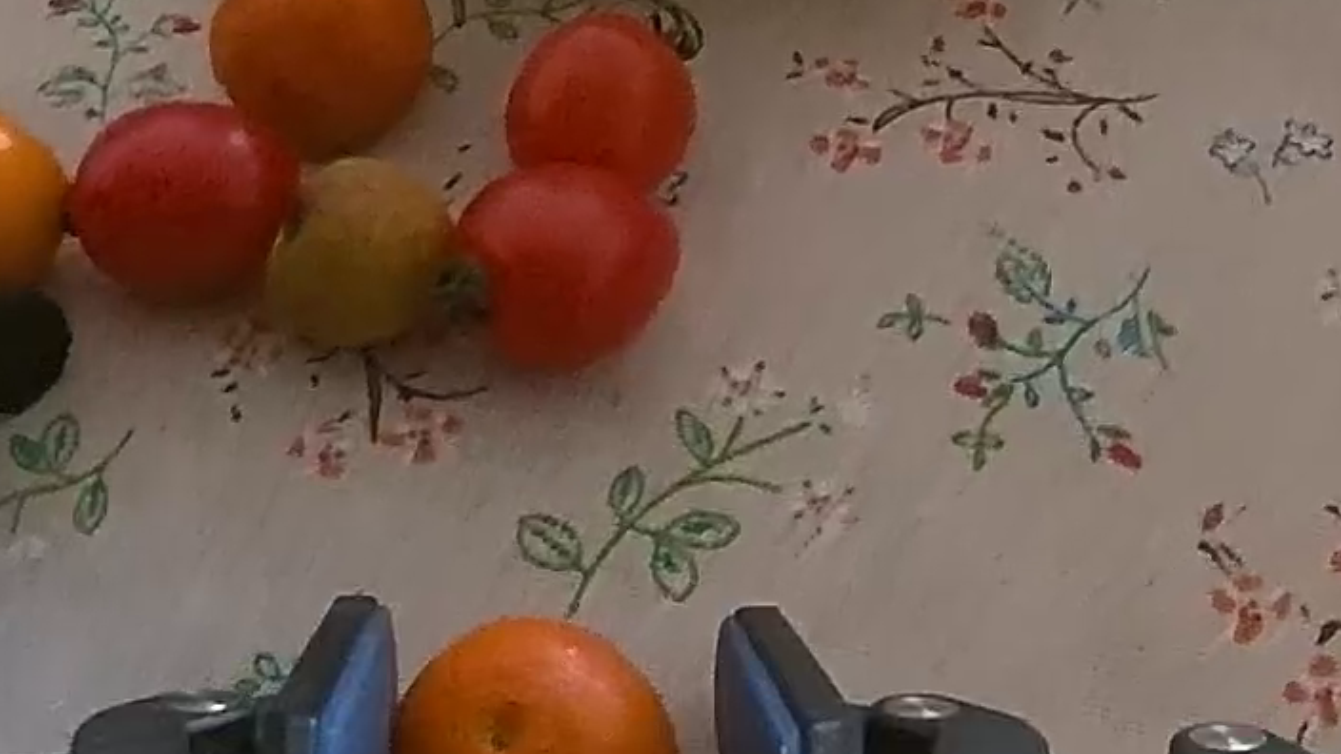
To fit around the small pale fruit at x=360, y=252, the fingers should spread 0.9 inches.
To fit around the red fruit at x=572, y=252, the fingers should spread 1.1 inches.
The real-world distance between the red fruit at x=572, y=252 and the small pale fruit at x=360, y=252 is approximately 1.2 inches.
